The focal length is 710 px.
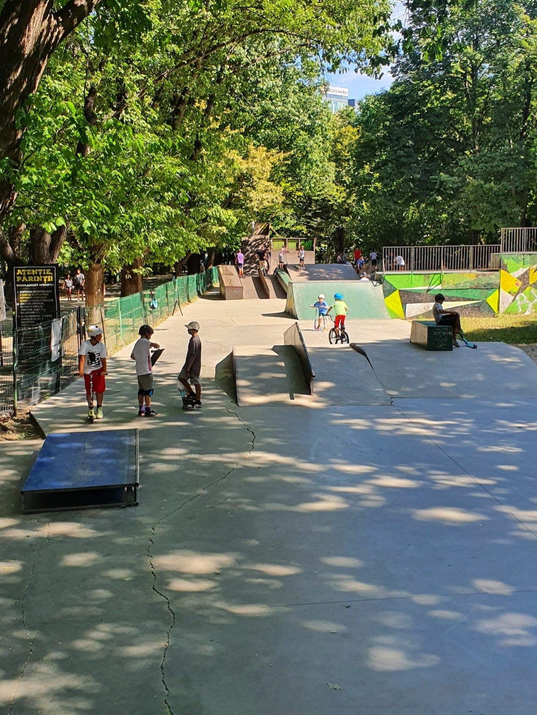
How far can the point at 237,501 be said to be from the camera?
829 centimetres

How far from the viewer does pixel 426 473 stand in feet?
30.4

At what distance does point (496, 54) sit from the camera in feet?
120

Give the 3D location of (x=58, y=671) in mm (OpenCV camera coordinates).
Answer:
(-1456, 2181, 4890)

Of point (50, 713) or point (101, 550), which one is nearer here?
point (50, 713)

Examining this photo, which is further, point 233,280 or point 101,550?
point 233,280

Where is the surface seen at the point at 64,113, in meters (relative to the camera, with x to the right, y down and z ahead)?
(-4.16, -4.97, 14.56)

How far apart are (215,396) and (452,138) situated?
32.1 meters

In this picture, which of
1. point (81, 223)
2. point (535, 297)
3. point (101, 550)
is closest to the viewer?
point (101, 550)

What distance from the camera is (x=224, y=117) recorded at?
27.5 meters

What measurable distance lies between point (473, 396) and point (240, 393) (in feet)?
14.8

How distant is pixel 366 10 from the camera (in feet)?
70.3

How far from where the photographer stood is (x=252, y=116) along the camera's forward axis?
33.3m

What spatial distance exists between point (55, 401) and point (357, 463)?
6.49 metres

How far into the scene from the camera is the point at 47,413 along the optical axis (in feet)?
41.0

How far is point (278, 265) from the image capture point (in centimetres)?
4326

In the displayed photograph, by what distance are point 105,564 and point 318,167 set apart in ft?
143

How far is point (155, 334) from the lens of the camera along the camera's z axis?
883 inches

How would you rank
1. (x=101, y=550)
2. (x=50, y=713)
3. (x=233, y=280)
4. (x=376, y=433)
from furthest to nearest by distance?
(x=233, y=280) > (x=376, y=433) > (x=101, y=550) > (x=50, y=713)

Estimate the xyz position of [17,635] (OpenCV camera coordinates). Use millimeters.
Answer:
(-1927, 2135, 5406)

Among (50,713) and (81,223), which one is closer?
(50,713)

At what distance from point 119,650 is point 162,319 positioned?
22.1 meters

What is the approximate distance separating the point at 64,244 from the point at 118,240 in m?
2.43
